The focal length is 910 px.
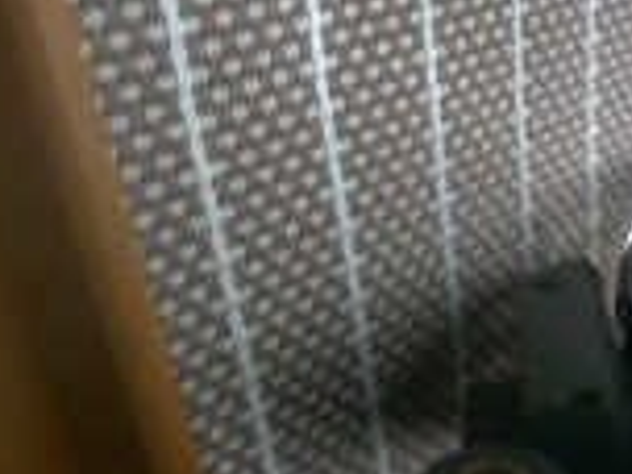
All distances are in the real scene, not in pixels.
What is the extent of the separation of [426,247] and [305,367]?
0.017 metres

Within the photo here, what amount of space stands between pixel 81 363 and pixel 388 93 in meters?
0.035

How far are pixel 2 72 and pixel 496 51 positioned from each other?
49 millimetres

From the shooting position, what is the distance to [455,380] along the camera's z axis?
0.087 metres

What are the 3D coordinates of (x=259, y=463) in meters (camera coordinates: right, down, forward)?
(-0.005, 0.021, 0.086)

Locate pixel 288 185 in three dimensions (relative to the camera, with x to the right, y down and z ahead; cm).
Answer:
(-0.2, -0.4, 8.0)

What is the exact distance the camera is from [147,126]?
0.071m

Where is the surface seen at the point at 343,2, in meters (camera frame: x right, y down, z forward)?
(0.003, -0.020, 0.078)

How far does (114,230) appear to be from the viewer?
65 millimetres

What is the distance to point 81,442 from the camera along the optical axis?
0.068m

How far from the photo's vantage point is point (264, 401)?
0.276 feet

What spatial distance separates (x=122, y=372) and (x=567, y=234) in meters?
0.049

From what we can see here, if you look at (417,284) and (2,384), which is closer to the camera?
(2,384)

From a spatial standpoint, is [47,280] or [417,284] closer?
[47,280]

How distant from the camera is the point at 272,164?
3.07 inches

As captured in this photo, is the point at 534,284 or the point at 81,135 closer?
the point at 81,135

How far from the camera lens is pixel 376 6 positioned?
0.080 m

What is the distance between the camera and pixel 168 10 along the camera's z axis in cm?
7.0

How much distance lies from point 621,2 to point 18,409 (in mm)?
76

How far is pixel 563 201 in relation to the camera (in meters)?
0.102
